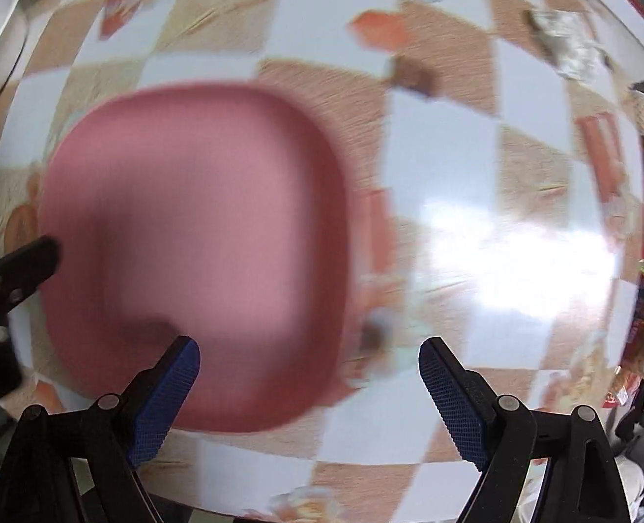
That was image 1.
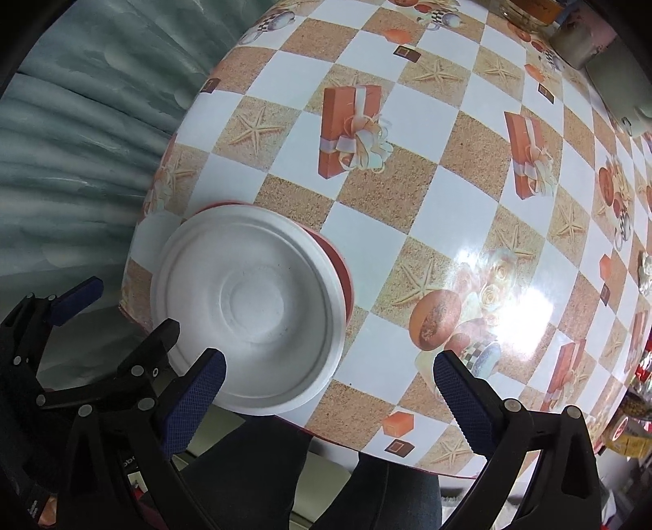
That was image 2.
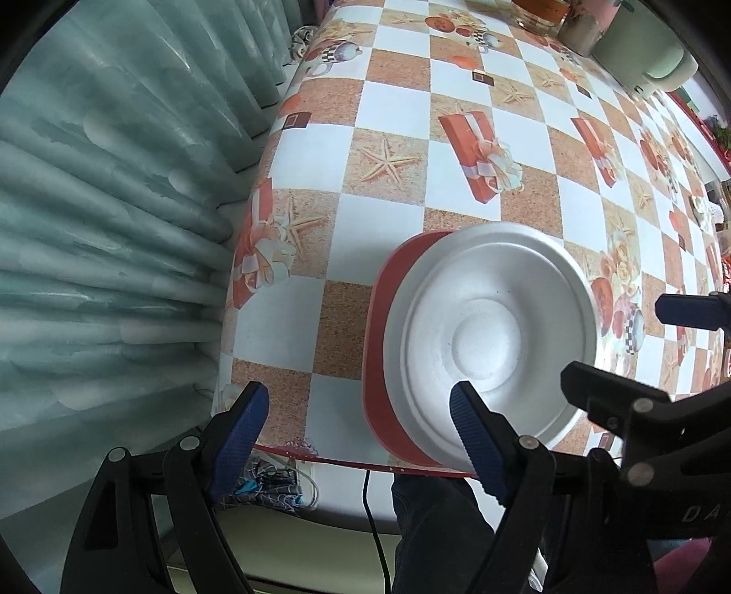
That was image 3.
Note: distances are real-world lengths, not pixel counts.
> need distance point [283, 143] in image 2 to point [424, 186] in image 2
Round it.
The direct distance between point [283, 143] in image 2 and point [424, 186] in image 2 works out to 5 inches.
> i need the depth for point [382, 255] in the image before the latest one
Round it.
From the lens, point [382, 255] in the image before the latest one is about 8 inches away.
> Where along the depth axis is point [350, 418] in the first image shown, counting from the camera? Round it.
The distance between the lens and point [350, 418] in the first image shown is 7 inches.
